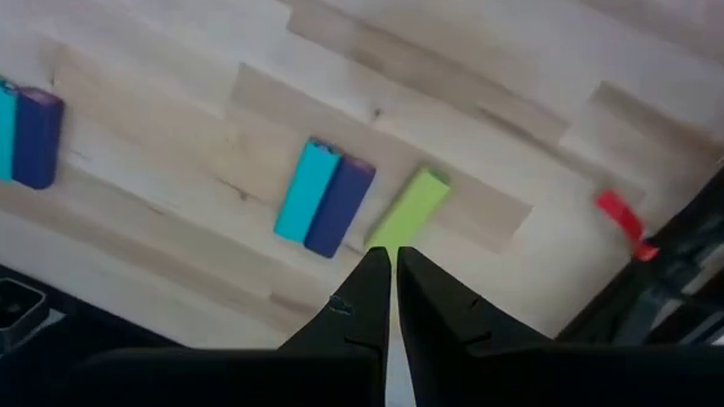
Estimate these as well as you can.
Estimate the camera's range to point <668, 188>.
10.0 inches

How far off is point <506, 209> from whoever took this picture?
10.9 inches

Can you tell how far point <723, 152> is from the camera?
9.4 inches

